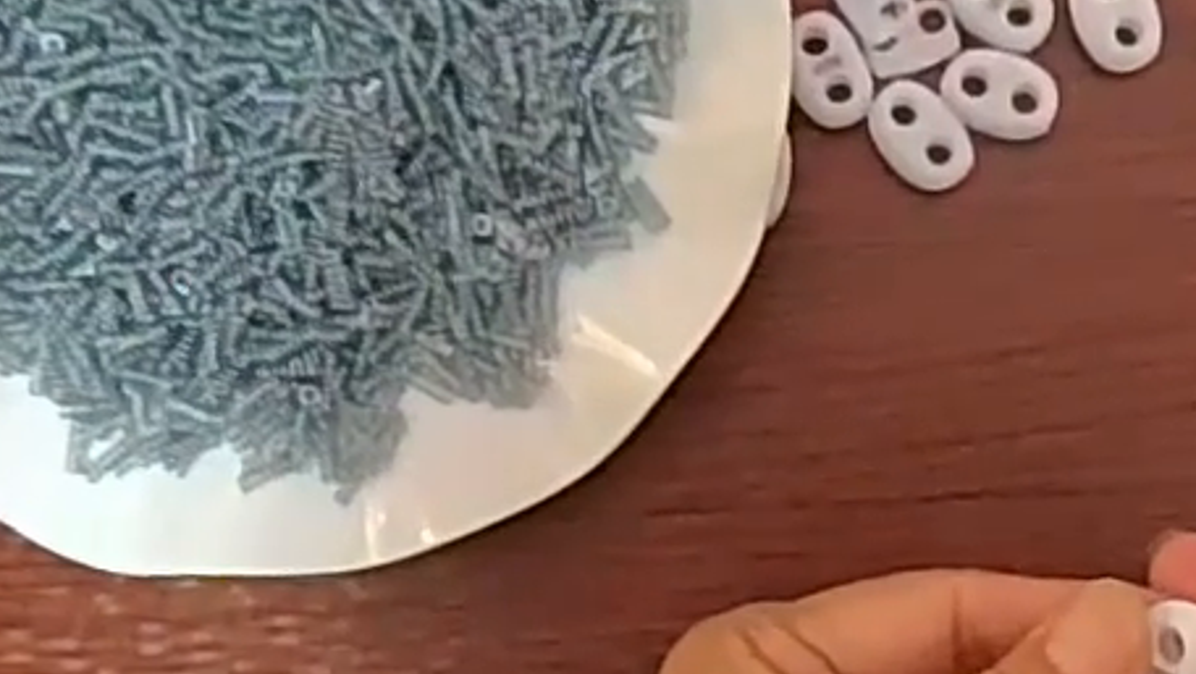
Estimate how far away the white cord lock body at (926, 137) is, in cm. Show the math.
Endpoints: (879, 89), (960, 184)
Real size: about 2.4 cm
Apparent size = sqrt((960 - 879)^2 + (184 - 89)^2) = 125 px
Focal length: about 1520 px
Depth = focal length * real size / apparent size = 1520 * 2.4 / 125 = 29.2 cm
